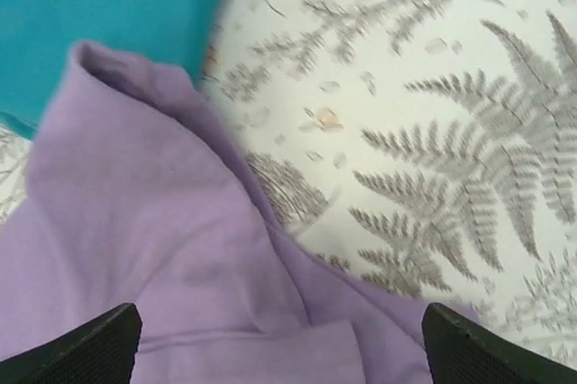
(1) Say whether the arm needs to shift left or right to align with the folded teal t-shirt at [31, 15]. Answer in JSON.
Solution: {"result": "left"}
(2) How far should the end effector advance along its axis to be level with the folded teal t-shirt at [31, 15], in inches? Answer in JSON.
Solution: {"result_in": 5.8}
